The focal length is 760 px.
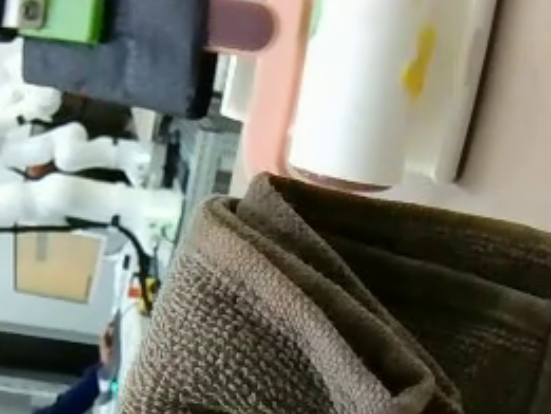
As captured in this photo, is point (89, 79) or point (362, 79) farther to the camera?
point (89, 79)

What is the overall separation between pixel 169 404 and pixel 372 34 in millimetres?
204

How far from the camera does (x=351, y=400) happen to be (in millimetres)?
109

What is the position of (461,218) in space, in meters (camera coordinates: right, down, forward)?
(0.038, 0.002, 0.154)

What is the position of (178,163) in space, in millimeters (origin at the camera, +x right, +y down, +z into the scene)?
(-278, -127, 2233)

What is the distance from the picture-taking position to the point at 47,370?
17.639ft

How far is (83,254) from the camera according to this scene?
2.904 meters

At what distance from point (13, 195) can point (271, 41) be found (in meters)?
1.898

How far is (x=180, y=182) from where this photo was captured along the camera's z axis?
2158 mm

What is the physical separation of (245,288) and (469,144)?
0.219 metres

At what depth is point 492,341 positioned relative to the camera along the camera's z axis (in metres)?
0.144

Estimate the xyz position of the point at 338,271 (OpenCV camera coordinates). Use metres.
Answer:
(0.011, 0.011, 0.129)

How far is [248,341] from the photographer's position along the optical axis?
0.115 meters

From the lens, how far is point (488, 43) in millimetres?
309

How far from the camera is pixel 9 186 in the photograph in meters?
2.074

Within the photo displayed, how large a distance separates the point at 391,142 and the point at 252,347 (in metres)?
0.196

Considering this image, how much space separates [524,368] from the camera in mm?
143

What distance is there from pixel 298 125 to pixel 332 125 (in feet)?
0.052
